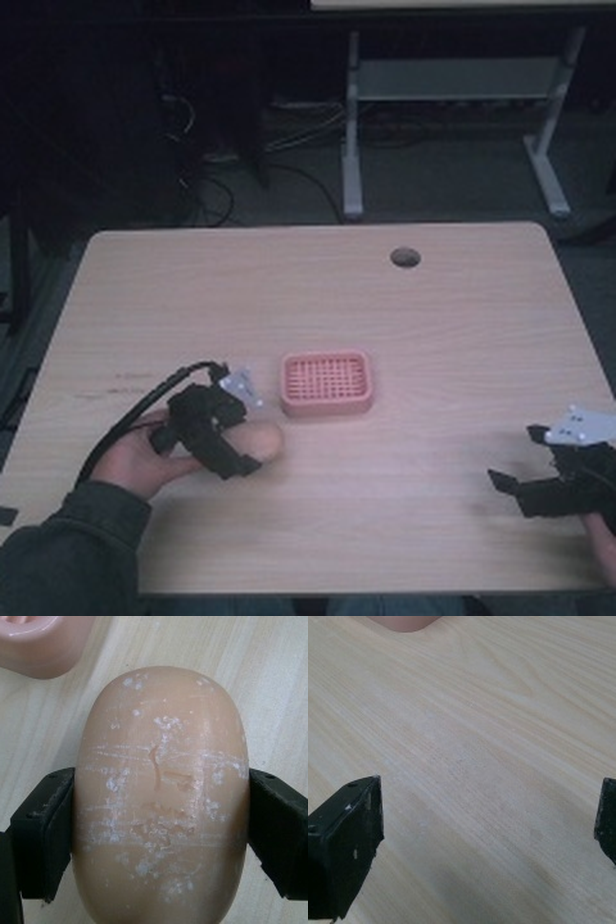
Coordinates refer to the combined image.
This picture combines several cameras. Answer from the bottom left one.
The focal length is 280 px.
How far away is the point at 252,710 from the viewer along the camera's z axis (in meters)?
0.150

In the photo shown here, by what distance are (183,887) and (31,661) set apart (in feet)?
0.374

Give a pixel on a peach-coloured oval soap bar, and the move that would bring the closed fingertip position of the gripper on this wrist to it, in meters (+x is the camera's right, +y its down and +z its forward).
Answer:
(161, 795), offset (0.001, -0.001, -0.039)

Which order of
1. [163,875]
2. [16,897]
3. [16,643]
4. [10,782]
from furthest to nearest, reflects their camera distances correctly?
[10,782], [16,643], [163,875], [16,897]

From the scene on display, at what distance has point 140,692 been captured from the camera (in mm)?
83

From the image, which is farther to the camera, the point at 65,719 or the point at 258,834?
the point at 65,719

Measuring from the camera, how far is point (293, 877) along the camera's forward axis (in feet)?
0.240

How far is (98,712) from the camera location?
0.086 metres

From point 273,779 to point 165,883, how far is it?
4.8cm

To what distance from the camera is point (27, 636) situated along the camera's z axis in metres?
0.108

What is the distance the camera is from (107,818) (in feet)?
0.247

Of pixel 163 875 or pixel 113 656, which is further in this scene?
pixel 113 656

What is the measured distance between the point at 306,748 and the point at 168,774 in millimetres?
106

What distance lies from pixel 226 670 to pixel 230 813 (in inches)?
3.83

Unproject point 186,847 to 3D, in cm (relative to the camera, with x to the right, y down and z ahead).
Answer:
(0.8, 2.0, 7.4)

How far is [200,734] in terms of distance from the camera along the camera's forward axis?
0.080 m

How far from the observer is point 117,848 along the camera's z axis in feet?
0.241

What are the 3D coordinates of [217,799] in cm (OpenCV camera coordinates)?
(1.7, 0.8, 7.8)
